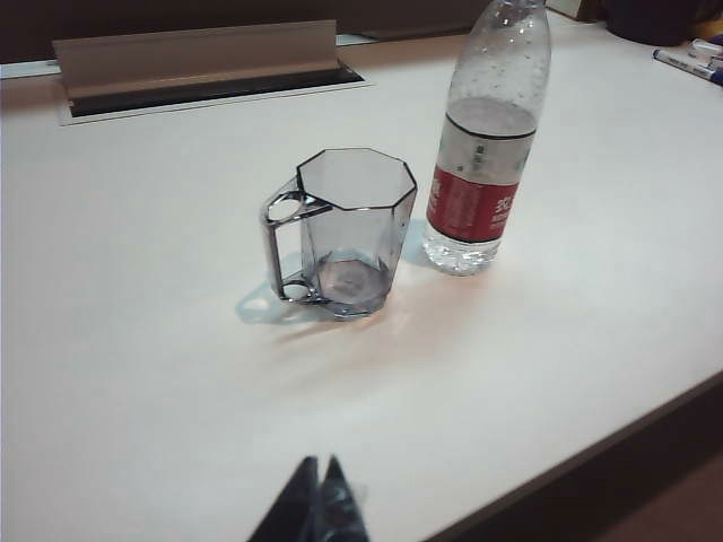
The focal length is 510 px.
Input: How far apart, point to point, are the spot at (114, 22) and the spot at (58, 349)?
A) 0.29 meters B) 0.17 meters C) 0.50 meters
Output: C)
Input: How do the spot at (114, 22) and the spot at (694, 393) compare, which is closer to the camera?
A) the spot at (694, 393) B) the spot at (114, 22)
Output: A)
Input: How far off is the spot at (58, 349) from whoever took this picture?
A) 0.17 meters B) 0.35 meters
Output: B)
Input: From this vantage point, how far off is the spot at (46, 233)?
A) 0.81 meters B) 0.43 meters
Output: B)
